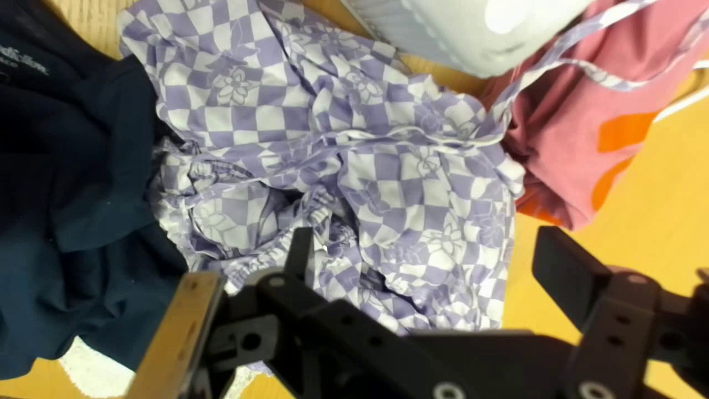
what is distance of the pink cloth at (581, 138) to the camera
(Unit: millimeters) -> 233 mm
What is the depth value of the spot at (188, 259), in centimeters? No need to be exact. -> 25 cm
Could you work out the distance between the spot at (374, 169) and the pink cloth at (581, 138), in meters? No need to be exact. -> 0.12 m
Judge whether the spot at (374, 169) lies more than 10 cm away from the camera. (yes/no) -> yes
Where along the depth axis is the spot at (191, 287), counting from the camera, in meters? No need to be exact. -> 0.11 m
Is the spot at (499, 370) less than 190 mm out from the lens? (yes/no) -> yes
